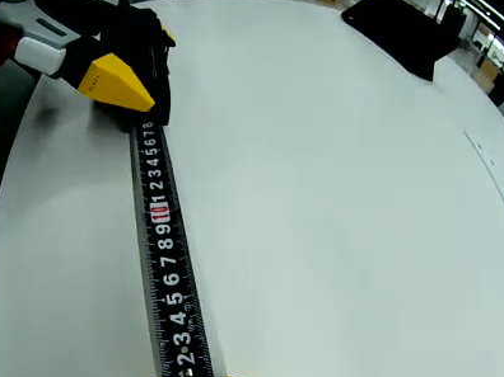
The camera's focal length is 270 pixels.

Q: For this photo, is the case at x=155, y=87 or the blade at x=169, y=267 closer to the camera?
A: The blade.
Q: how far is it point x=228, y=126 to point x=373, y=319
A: 6.8 inches.
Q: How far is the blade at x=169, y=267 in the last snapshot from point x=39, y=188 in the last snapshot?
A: 5.0 inches.
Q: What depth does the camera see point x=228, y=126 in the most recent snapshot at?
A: 8.3 inches.
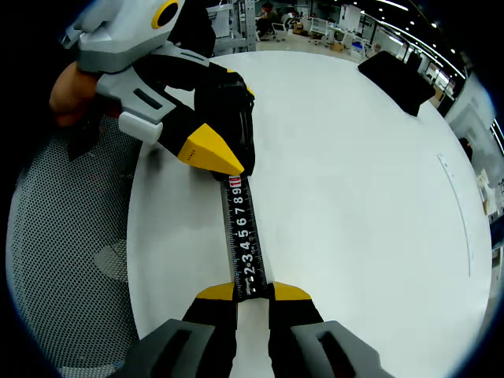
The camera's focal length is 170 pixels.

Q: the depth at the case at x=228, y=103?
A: 4.3 inches.
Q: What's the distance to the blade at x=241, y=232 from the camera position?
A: 4.9 inches.
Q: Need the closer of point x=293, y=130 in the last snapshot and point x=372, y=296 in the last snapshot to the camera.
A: Point x=372, y=296 in the last snapshot.
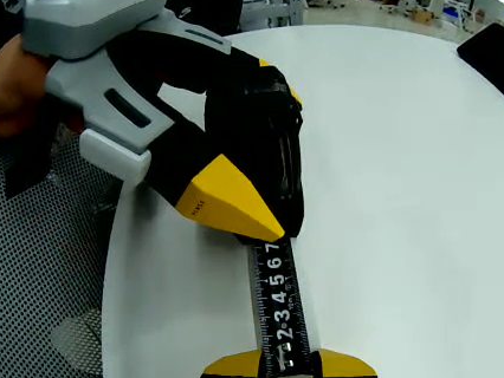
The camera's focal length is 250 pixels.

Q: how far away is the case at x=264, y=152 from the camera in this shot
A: 4.6 inches.
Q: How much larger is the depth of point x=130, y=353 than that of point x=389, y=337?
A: 0.8 inches.
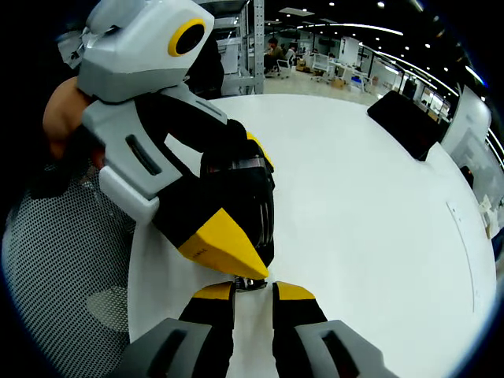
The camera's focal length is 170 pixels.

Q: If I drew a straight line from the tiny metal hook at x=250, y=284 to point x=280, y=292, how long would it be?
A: 1.8 inches.
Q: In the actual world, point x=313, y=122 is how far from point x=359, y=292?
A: 12.3 inches.
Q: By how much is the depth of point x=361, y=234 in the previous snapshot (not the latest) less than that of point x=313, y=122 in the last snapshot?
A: 6.2 inches.
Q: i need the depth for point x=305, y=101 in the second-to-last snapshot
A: 9.6 inches.
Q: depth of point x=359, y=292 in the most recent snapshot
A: 4.7 inches.
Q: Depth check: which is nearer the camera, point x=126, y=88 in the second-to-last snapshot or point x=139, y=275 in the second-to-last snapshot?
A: Point x=126, y=88 in the second-to-last snapshot.
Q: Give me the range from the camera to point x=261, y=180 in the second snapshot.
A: 6.5 inches.
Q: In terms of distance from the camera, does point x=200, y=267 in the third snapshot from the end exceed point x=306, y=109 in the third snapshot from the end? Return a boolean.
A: False
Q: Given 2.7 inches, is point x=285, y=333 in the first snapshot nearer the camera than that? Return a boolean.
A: False
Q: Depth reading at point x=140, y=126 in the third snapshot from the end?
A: 3.2 inches.
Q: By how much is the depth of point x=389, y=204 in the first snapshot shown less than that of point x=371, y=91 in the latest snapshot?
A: 101.7 inches.
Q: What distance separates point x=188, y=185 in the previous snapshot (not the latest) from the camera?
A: 4.1 inches.
